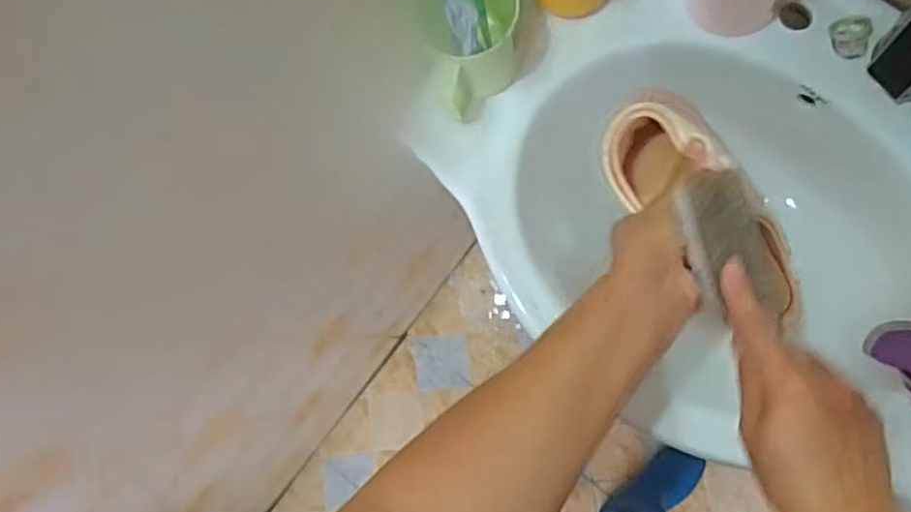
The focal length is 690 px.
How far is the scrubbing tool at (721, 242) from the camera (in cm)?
44.4
